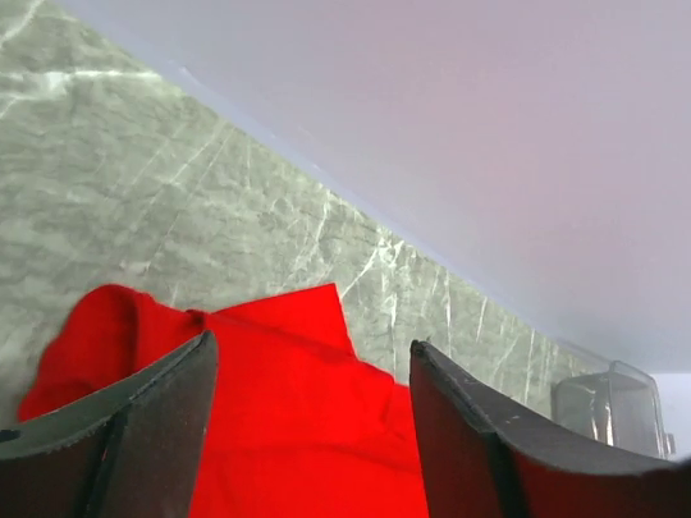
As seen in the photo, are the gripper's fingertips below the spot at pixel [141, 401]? No.
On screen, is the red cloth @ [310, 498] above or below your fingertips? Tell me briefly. In the frame, the red cloth @ [310, 498] is below the fingertips.
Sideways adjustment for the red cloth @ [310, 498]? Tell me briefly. Just about 0.9 centimeters to the left.
